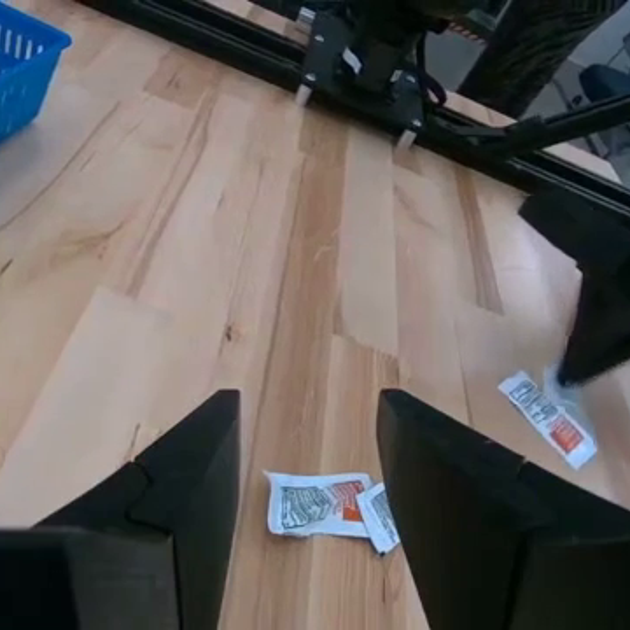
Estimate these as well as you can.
so is the orange label located at (349, 489) left of the tool tip or what
Write 1 for yes and 0 for no.
0
Report the orange label located at (349, 489)'s offset above or below the gripper's aim line in the end effector's frame. Reply in plain English.
Go 109 mm down.
How far must I push the gripper forward so the fingertips line up with the orange label located at (349, 489)? Reply in plain English.
Roughly 126 mm.
Whether the white packet located at (314, 506) is to the gripper's right. Write 1 for yes and 0 for no.
1
Estimate the vertical offset, in the tool frame, from the end-effector axis to the white packet located at (314, 506). Reply in plain English.
Just 108 mm down.
Would moving the gripper 200 mm in its pointing direction leave it still before the white packet located at (314, 506)? Write 1 for yes and 0 for no.
0
